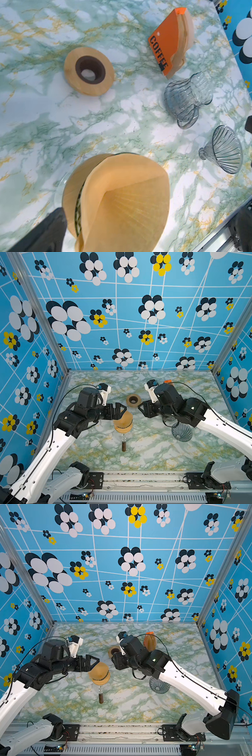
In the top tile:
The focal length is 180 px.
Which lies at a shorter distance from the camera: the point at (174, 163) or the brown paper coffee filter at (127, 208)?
The brown paper coffee filter at (127, 208), I think.
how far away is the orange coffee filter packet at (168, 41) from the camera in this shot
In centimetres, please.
Somewhere near 42.4 cm.
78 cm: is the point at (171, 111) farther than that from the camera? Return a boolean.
False
